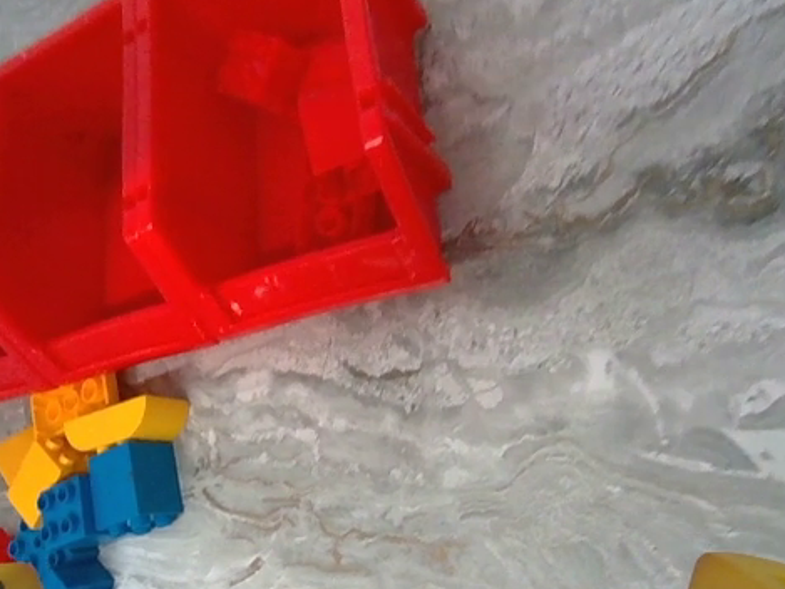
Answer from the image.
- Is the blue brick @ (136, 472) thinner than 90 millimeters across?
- yes
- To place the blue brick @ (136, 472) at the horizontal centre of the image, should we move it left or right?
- right
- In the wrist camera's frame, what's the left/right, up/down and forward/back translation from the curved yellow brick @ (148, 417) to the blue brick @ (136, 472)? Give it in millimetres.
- left by 4 millimeters, down by 27 millimeters and back by 5 millimeters
